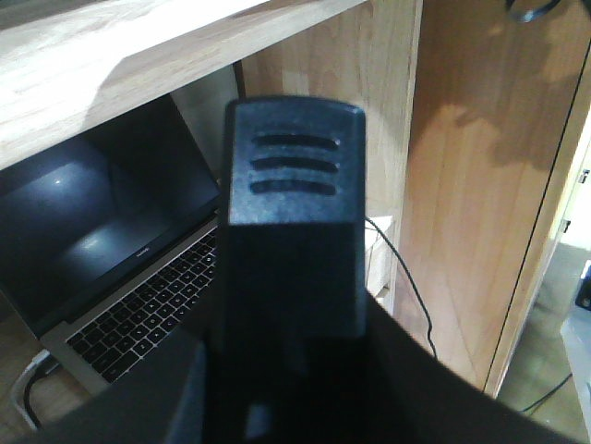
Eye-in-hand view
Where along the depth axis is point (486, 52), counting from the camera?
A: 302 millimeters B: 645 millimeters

B

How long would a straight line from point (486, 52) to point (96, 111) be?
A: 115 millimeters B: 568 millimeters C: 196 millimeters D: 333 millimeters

B

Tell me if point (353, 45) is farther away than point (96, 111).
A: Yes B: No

A

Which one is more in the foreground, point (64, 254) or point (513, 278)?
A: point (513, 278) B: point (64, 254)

B

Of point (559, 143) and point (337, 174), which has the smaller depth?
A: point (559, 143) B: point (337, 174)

B

